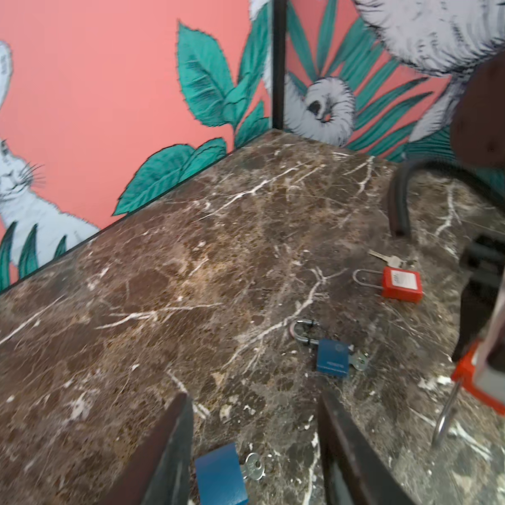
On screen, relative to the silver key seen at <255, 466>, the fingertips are higher.
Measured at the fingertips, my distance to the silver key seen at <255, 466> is 0.218 meters.
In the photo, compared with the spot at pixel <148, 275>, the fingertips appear lower.
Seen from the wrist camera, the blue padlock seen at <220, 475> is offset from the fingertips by 0.026 meters to the left.
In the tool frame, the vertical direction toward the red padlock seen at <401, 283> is down.
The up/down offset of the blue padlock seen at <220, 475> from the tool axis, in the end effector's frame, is 0.195 meters down.
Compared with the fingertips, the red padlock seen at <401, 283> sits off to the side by 0.206 meters to the right.
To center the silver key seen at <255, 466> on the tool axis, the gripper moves 0.005 meters to the right and 0.200 meters down.
